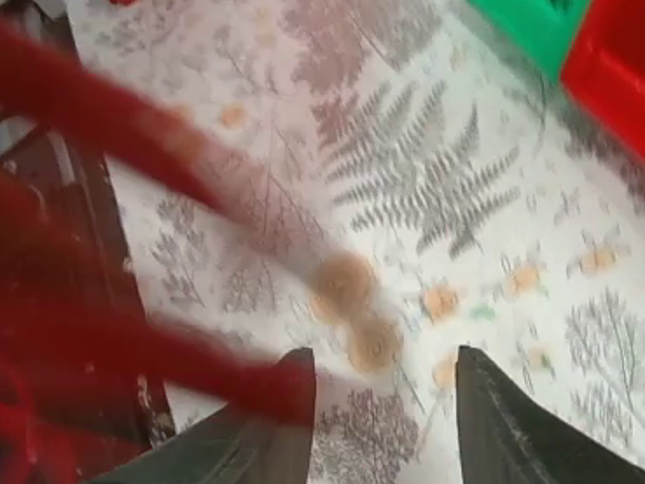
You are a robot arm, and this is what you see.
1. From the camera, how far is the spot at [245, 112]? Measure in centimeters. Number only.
47.4
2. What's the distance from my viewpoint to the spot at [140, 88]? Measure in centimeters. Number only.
54.8
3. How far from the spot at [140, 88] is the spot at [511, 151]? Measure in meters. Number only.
0.311
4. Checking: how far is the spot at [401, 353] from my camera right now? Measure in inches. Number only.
12.9
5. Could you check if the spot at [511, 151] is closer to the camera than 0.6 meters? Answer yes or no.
Yes
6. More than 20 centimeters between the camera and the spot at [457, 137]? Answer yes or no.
Yes
